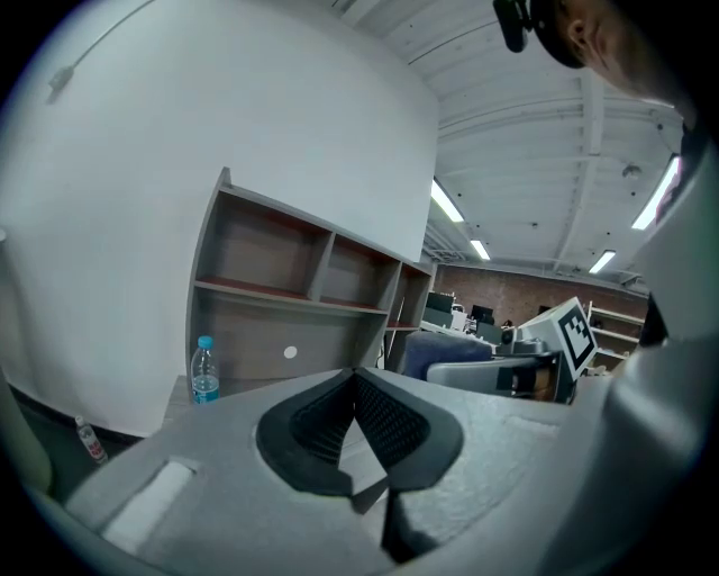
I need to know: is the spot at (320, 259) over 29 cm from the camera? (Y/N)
Y
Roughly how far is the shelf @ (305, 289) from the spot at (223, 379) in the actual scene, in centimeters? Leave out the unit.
42.4
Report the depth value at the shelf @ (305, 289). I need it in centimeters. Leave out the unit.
54.4
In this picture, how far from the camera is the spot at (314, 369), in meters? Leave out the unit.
0.661
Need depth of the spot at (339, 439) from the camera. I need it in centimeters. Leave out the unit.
8.5
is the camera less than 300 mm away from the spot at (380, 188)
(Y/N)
N
